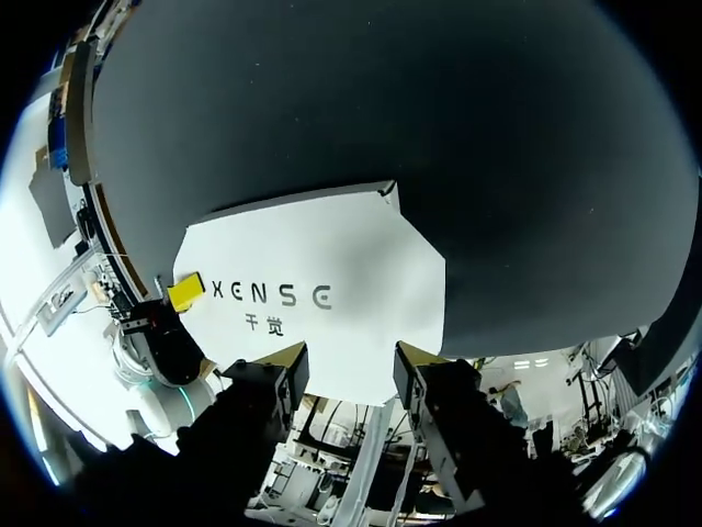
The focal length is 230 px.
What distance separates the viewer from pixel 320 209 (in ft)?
0.44

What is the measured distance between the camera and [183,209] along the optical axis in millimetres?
227

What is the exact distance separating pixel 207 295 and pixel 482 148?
25.0 cm

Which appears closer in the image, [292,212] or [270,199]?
[292,212]

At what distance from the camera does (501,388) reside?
1380mm

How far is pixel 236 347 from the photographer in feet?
0.62

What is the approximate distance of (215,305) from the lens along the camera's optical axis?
18.3cm

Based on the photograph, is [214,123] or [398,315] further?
[214,123]

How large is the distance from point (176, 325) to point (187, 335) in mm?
27

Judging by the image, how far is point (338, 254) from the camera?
0.14m

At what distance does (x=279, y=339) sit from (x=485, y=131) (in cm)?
21.0

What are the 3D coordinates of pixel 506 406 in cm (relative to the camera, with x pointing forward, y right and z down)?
(120.4, 114.9, 107.5)

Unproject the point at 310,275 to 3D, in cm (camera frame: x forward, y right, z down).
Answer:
(14.6, -2.7, 0.7)

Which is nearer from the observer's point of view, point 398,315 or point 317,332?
point 398,315

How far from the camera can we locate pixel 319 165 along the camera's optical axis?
0.518 ft

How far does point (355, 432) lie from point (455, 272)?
10.995 feet

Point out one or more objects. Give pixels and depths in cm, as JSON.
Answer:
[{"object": "lid", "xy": [348, 372], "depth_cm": 16.0}]

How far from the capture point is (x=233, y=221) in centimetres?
15.6
